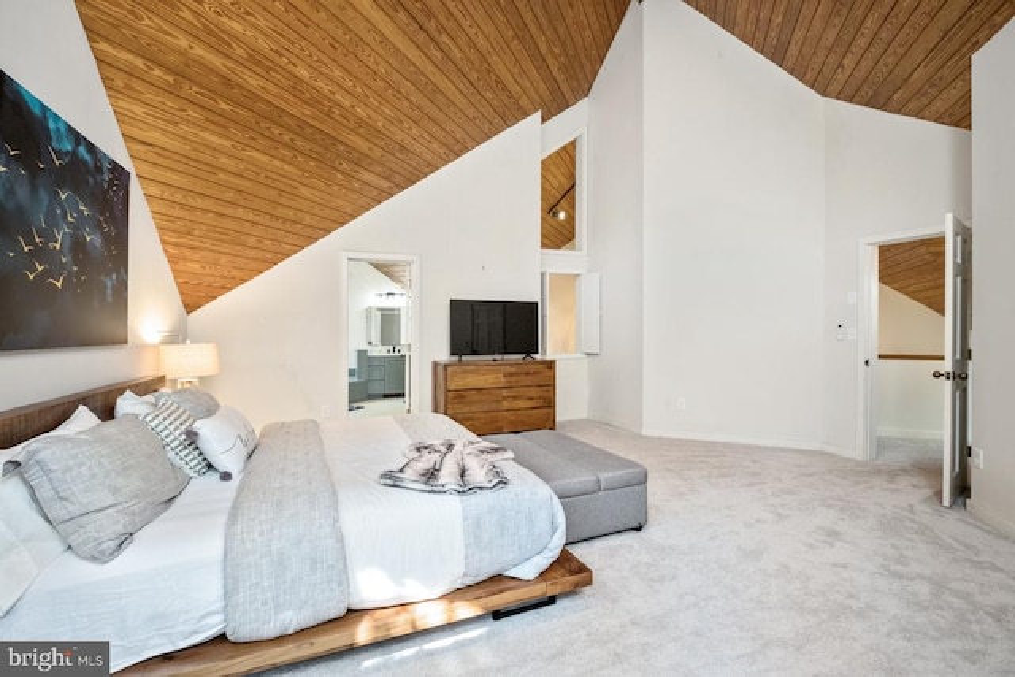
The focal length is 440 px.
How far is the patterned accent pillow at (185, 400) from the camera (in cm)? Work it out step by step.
Opposite edges: (160, 391), (216, 412)
Actual size ≈ 34.1 cm
Size in pixels = √((216 - 160)² + (412 - 391)²) = 60 px
Distance = focal length × actual size / size in pixels = 440 × 34.1 / 60 = 250.1 cm
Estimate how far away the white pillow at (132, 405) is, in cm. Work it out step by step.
Opposite edges: (115, 404), (155, 401)
Actual size ≈ 19.8 cm
Size in pixels = √((155 - 115)² + (404 - 401)²) = 40 px
Distance = focal length × actual size / size in pixels = 440 × 19.8 / 40 = 217.8 cm
